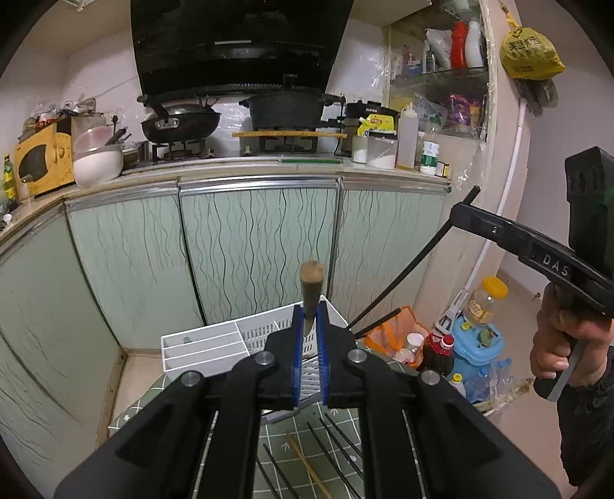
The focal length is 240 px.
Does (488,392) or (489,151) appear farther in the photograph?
(488,392)

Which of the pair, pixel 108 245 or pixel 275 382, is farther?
pixel 108 245

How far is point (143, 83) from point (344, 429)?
140.0cm

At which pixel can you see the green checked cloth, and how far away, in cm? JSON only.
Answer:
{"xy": [292, 434], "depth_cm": 30.6}

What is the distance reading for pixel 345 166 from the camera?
664mm

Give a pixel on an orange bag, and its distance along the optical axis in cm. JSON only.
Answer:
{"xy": [403, 338], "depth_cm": 80.7}

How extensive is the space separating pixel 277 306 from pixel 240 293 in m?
0.143

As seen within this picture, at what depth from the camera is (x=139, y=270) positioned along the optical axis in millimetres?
620

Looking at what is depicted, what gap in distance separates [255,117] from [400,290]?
0.885m

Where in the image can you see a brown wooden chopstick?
(312, 286)

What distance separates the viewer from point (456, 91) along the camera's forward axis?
2.054ft

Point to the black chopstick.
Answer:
(410, 266)

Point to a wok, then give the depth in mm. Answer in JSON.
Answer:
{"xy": [180, 123], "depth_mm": 610}

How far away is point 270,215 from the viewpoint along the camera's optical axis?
2.137ft

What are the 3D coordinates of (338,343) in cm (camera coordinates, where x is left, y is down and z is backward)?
(-1.2, 3.5, -8.8)

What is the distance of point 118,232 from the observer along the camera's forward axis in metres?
0.544

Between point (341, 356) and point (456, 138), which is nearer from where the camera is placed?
point (341, 356)

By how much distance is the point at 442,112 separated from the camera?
737 millimetres

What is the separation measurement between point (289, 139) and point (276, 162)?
315 mm

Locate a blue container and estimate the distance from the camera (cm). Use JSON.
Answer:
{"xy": [478, 342], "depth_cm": 70.5}

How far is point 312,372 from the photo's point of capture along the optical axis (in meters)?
0.293

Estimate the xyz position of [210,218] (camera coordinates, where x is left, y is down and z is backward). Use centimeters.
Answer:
(26.9, -10.1, -61.3)

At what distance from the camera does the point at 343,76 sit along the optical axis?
96.1cm
